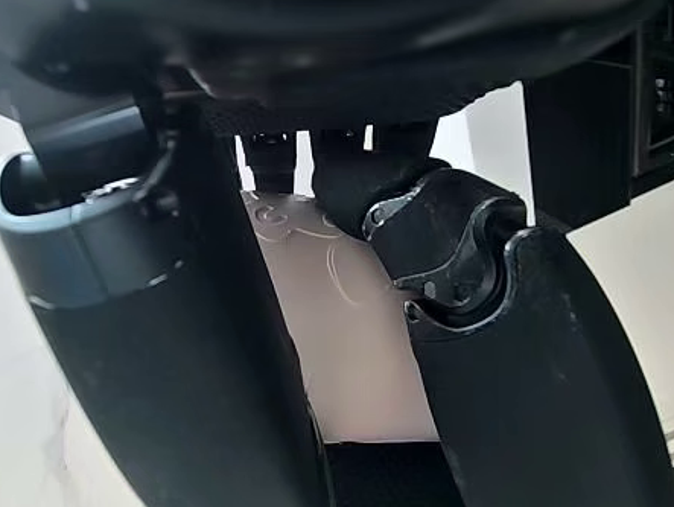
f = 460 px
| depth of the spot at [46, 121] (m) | 0.057 |
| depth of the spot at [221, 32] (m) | 0.052 |
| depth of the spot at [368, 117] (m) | 0.083 |
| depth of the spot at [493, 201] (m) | 0.099 |
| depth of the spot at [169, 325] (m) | 0.067 |
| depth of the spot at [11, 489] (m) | 0.592 |
